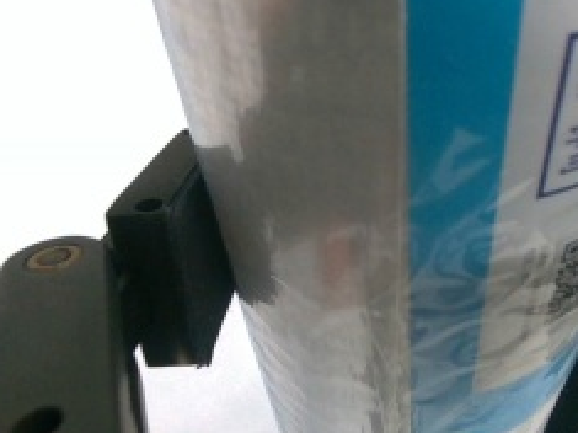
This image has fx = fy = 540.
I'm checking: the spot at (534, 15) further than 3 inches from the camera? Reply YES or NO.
NO
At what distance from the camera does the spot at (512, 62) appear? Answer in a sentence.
From where the picture was taken, the spot at (512, 62) is about 4.7 centimeters away.
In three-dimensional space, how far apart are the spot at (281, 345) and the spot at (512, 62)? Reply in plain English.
Straight-line distance, the spot at (281, 345) to the spot at (512, 62): 6.0 centimeters.
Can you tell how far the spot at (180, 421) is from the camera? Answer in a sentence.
The spot at (180, 421) sits 23.9 centimeters from the camera.
